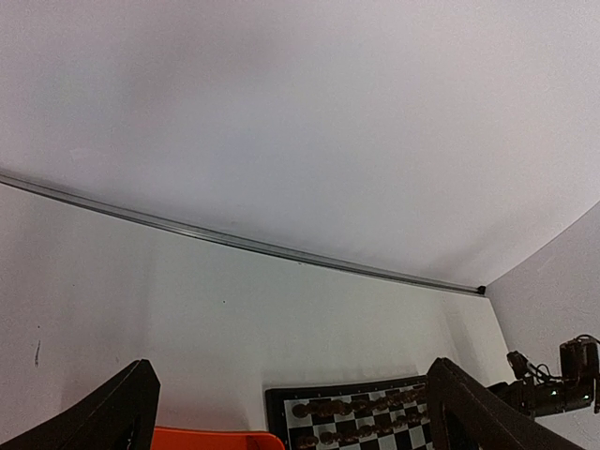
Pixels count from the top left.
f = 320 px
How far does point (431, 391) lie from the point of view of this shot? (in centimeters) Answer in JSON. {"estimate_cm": 8.8}
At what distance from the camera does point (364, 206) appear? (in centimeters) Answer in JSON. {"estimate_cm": 45.0}
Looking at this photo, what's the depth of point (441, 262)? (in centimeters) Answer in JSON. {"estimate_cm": 62.6}
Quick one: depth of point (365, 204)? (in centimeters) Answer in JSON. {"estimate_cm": 44.9}
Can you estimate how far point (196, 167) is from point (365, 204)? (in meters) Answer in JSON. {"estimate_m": 0.238}
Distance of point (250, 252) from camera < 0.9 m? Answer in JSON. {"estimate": true}
